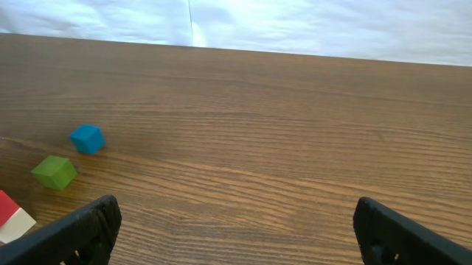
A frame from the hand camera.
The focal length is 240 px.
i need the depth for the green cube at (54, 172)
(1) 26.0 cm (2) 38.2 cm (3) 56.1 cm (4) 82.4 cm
1
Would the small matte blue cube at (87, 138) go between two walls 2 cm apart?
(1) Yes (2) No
2
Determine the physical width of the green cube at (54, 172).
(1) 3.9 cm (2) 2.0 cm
1
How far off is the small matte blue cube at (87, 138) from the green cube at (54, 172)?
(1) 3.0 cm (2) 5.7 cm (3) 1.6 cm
2
